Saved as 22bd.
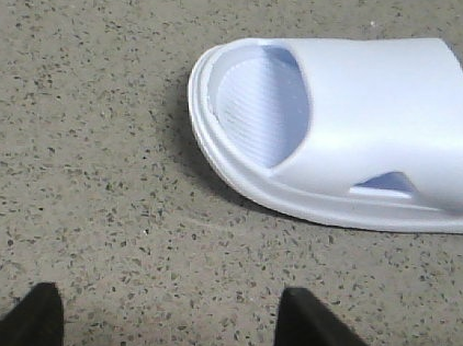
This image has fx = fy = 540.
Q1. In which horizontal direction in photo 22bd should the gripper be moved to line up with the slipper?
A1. right

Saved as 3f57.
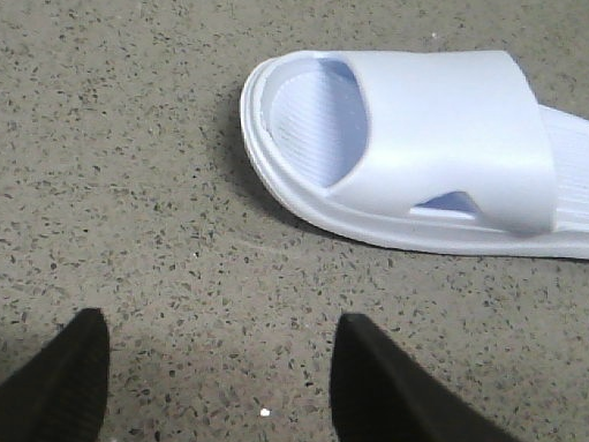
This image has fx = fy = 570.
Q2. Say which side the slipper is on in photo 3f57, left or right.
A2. right

